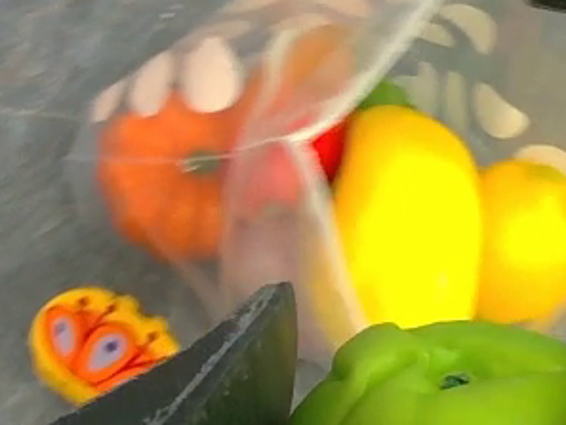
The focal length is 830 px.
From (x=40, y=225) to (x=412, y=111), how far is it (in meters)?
0.186

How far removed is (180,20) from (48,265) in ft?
0.511

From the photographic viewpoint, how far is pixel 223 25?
32.9 centimetres

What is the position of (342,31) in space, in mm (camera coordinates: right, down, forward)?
(19, -56, 256)

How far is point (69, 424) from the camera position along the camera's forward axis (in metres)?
0.094

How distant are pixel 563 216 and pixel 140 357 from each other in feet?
0.614

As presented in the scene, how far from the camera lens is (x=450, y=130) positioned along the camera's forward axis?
336 millimetres

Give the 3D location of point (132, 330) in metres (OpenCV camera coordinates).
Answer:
(-0.061, 0.050, 0.375)

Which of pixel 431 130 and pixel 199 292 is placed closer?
pixel 431 130

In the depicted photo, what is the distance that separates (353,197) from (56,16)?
0.229 meters

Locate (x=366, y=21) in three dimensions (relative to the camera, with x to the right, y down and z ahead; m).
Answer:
(0.025, -0.057, 0.247)

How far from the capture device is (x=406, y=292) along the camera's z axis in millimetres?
296

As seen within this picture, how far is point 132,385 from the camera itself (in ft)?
0.341

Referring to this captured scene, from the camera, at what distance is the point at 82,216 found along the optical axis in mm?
425

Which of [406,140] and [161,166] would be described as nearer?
[406,140]

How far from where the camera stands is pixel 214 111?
33.0cm

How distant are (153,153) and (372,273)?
0.384 ft

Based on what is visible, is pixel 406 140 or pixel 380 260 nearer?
pixel 380 260

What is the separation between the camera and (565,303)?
0.325m

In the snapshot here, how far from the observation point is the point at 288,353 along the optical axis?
13.0cm

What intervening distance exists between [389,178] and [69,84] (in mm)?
207

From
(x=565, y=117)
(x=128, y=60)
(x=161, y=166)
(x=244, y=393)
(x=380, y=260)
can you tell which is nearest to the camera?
(x=244, y=393)

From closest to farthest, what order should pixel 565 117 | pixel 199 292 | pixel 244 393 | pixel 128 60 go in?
pixel 244 393 → pixel 565 117 → pixel 199 292 → pixel 128 60
